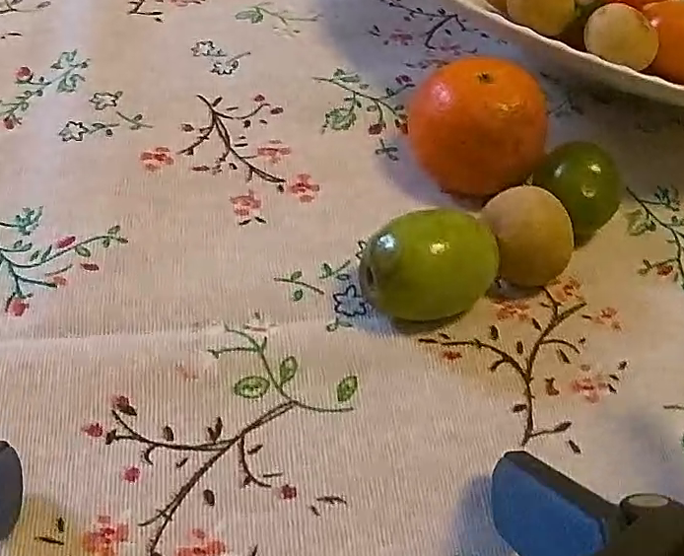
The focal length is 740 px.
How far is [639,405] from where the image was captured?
17.4cm

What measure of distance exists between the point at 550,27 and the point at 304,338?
5.97 inches

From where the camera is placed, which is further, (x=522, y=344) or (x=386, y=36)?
(x=386, y=36)

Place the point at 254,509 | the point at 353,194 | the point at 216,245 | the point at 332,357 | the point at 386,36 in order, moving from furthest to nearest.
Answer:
1. the point at 386,36
2. the point at 353,194
3. the point at 216,245
4. the point at 332,357
5. the point at 254,509

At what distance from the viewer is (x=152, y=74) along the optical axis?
0.247 metres

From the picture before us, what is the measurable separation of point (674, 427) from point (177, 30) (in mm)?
221

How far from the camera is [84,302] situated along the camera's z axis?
178 mm

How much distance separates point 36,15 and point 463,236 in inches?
8.13

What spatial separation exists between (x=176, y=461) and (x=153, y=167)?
9.8 centimetres

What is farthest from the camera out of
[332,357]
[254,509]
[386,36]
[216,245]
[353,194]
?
[386,36]

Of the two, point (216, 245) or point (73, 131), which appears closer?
point (216, 245)

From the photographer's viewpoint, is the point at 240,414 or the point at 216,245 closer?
the point at 240,414

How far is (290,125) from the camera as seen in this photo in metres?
0.234

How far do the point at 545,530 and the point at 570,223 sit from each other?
0.105m

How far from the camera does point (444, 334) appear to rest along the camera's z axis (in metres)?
0.183

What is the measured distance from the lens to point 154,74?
0.247 metres

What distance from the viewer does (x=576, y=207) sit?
0.200m

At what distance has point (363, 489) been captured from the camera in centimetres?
15.4

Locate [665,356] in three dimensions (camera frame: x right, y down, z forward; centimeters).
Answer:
(8.8, 2.1, 18.5)

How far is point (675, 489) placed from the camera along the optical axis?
0.159 m

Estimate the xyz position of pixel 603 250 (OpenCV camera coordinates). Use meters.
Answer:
(0.079, -0.008, 0.210)

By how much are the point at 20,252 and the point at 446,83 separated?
5.09 inches

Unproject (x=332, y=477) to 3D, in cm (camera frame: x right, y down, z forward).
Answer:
(-0.2, 4.3, 15.5)
